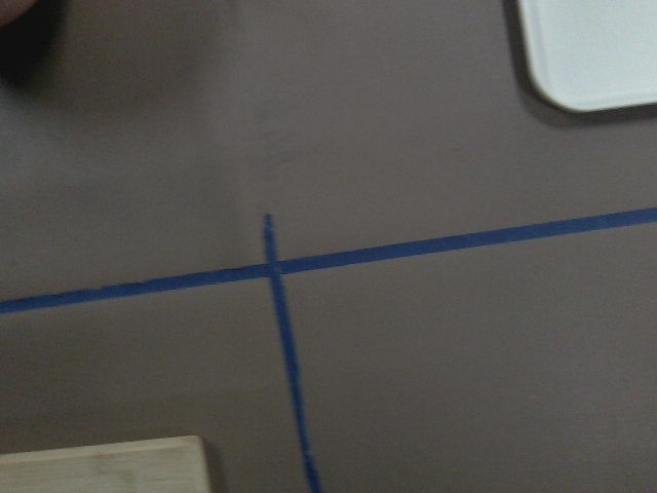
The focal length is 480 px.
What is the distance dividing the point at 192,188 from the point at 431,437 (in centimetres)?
25.1

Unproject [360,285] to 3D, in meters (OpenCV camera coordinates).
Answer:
(0.023, 0.026, 0.346)

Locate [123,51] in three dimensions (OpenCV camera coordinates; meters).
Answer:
(-0.156, -0.150, 0.361)

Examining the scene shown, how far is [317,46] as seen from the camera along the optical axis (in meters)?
0.351

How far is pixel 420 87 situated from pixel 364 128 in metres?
0.049

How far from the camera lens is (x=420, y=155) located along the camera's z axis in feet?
1.130

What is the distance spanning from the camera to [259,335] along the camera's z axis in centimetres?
35.0

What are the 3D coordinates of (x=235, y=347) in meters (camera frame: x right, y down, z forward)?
(-0.069, 0.072, 0.351)

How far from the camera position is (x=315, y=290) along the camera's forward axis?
1.140 feet

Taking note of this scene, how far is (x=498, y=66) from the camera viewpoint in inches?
13.47

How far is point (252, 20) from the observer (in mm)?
355

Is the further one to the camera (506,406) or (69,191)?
(69,191)

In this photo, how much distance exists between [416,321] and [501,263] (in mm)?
73

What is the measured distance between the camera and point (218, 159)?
0.354 m

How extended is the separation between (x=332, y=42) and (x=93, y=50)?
0.182m

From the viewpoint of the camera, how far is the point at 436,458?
34.0cm

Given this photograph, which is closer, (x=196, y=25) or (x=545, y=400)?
(x=545, y=400)

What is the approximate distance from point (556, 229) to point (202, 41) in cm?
29.3

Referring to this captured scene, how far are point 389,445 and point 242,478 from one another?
10.9 centimetres

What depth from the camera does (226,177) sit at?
13.91 inches
